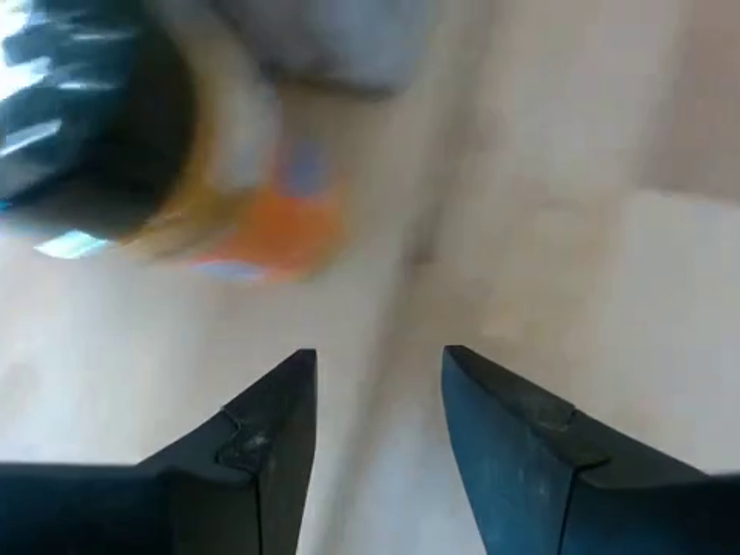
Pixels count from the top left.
From the camera, how far is the point at (489, 461), in cm?
Around 8.2 cm.
What is the depth value of the point at (688, 248), in cm?
Around 18.2 cm.
What is the depth value of the point at (71, 344), in cm?
Around 18.1 cm.
